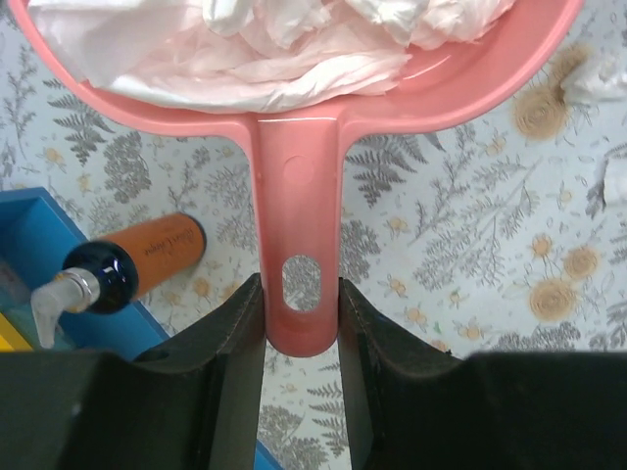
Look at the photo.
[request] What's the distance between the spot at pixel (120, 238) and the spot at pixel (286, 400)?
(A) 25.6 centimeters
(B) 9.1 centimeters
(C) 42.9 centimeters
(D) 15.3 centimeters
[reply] (A) 25.6 centimeters
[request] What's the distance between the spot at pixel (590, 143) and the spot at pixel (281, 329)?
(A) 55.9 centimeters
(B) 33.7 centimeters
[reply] (B) 33.7 centimeters
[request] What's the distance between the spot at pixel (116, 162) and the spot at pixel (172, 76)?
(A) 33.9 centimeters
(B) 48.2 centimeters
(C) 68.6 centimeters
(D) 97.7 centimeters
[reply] (A) 33.9 centimeters
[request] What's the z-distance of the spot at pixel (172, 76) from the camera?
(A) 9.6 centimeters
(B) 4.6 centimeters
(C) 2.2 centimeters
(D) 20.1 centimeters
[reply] (A) 9.6 centimeters
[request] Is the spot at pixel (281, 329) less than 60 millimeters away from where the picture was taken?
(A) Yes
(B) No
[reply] (B) No
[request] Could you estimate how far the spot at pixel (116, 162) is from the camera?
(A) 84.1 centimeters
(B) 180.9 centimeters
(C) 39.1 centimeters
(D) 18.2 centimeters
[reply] (C) 39.1 centimeters
